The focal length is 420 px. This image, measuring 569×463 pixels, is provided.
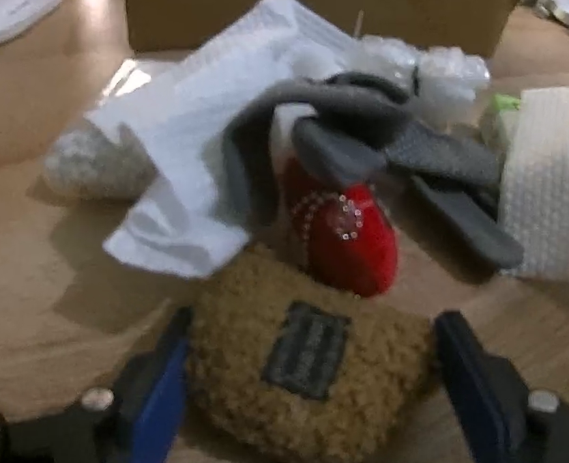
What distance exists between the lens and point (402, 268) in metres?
0.150

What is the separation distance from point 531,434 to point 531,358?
7.5 centimetres

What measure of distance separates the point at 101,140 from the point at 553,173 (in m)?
0.175

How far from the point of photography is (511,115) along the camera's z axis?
6.97 inches

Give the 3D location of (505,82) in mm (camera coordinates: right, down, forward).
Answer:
(155, -105, 252)

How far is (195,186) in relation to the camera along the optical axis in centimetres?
10.0

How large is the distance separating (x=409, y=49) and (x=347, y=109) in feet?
0.343

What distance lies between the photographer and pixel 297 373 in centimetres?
9.7

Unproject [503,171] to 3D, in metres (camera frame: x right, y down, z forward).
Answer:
(0.098, -0.027, 0.168)

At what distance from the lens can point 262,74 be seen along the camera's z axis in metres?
0.138

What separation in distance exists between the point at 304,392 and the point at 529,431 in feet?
0.171

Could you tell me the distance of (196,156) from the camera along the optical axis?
0.336 ft

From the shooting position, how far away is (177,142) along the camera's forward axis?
0.100 m

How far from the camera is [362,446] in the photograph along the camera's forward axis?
0.304ft

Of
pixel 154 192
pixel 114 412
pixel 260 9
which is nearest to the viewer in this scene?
pixel 114 412

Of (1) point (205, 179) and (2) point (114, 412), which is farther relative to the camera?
(1) point (205, 179)

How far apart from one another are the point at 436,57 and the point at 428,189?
2.81 inches

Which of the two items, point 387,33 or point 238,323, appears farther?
point 387,33

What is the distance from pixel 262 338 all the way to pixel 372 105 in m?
0.066

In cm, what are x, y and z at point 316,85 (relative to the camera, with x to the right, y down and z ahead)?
(0.8, -3.8, 10.4)

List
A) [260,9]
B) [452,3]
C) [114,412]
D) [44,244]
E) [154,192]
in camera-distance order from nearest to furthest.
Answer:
[114,412]
[154,192]
[44,244]
[260,9]
[452,3]

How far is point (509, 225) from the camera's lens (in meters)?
0.154

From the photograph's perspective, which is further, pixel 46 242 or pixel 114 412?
pixel 46 242
